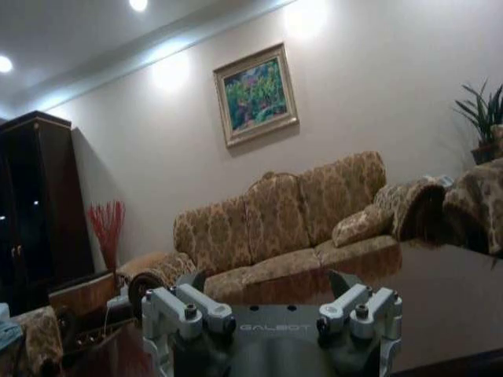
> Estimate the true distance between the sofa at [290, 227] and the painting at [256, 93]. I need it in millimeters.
About 1155 millimeters
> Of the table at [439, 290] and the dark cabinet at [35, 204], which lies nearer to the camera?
The table
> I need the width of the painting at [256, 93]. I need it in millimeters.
About 803 millimeters
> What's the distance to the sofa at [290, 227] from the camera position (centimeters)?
About 234.6 centimeters
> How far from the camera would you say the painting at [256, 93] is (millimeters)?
About 2752 millimeters
